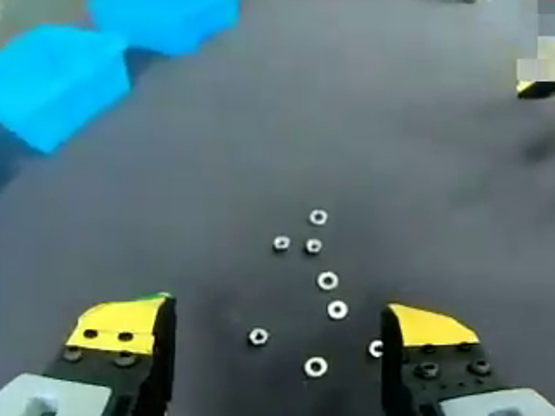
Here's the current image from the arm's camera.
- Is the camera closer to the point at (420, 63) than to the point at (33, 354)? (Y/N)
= N.
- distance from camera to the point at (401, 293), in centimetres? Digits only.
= 18.5
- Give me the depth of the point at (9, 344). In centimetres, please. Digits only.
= 15.9
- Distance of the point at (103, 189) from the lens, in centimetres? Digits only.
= 23.5
